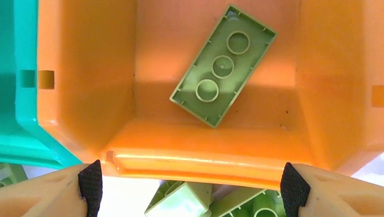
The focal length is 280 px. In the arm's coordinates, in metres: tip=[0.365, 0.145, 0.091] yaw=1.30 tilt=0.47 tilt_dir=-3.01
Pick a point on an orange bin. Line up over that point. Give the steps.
Orange bin: at (196, 154)
Going straight down, the gripper lands at: (206, 143)
Offset right in the picture ≈ -0.004 m
Offset up in the picture ≈ -0.004 m
Picture right, in the arm's axes = (cos(yaw), sin(yaw)) = (cos(1.30), sin(1.30)) = (0.267, 0.964)
Picture up, in the arm's axes = (-sin(yaw), cos(yaw)) = (-0.964, 0.267)
Move = offset right × picture right + offset up × picture up = -0.004 × (0.267, 0.964) + (-0.004) × (-0.964, 0.267) = (0.003, -0.005) m
Goal = tip + move = (0.365, 0.145) + (0.003, -0.005) = (0.368, 0.140) m
Distance to move = √(0.003² + (-0.005)²) = 0.006 m
Lined up already (within 0.02 m)? 0.006 < 0.02, so yes
